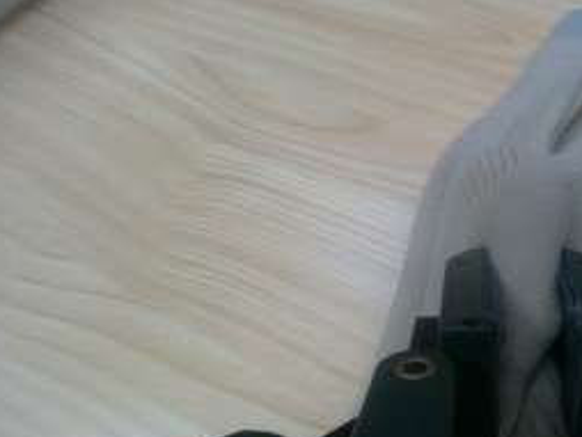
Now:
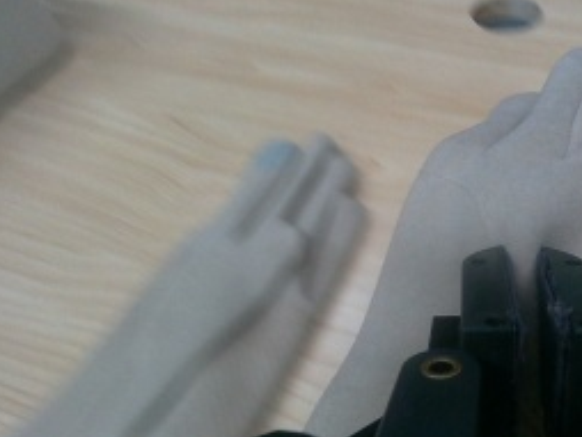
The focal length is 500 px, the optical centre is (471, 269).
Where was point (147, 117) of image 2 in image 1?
[166, 56]
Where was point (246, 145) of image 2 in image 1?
[285, 107]
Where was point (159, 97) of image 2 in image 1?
[185, 28]
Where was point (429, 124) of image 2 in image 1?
hidden
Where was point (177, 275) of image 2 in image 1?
[158, 310]
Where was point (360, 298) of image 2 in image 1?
hidden
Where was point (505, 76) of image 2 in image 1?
out of view
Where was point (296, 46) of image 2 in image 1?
out of view
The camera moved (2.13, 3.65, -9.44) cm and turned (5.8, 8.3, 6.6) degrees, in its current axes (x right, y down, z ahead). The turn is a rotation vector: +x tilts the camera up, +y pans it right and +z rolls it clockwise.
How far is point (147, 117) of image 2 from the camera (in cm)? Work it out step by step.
Match in image 1: (166, 56)
Lens distortion: small
Without the rotation = (166, 56) rotated by (-5.8, -8.3, -6.6) degrees = (48, 137)
Disparity in x = 48 - 147 = -99 px
Pixels from centre = 48 - 471 = -423 px
Depth = (focal length · move right - pixels from centre · move ahead) / disparity = (500 · 2.13 - (-423) · (-9.44)) / (-99) = (1065 - 3993.12) / (-99) = -2928.12 / (-99) = 29.6 cm
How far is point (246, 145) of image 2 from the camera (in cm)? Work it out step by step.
Match in image 1: (285, 107)
Lens distortion: small
Without the rotation = (285, 107) rotated by (-5.8, -8.3, -6.6) degrees = (188, 180)
Disparity in x = 188 - 246 = -58 px
Pixels from centre = 188 - 471 = -283 px
Depth = (focal length · move right - pixels from centre · move ahead) / disparity = (500 · 2.13 - (-283) · (-9.44)) / (-58) = (1065 - 2671.52) / (-58) = -1606.52 / (-58) = 27.7 cm
